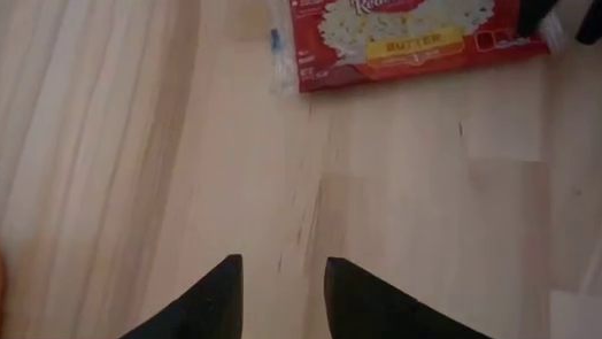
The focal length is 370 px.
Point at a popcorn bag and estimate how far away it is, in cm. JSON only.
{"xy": [348, 41], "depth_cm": 27.6}
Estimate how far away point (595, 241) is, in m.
0.236
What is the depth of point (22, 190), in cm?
31.4
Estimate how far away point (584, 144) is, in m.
0.247
